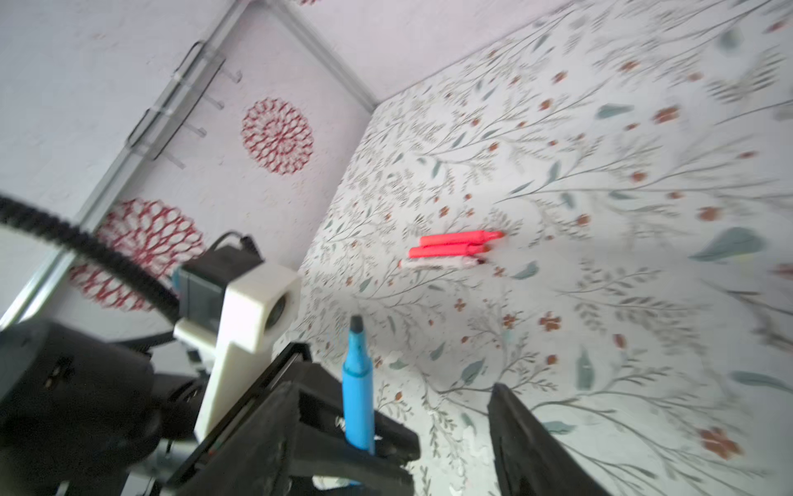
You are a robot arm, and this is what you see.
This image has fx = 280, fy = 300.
Moving the parallel blue pen located at (356,379) over to the red pen cap located at (475,236) requires a horizontal shift in the frame to the right.
Direction to move the gripper sideways, toward the white pen located at (433,262): right.
In image terms, the vertical direction the parallel blue pen located at (356,379) must move to reach the white pen located at (433,262) is up.
the red pen cap located at (475,236) is the destination; in depth from the camera, the parallel blue pen located at (356,379) goes farther
Pushing the white pen located at (433,262) to the parallel blue pen located at (356,379) moves it, in depth from the camera, closer
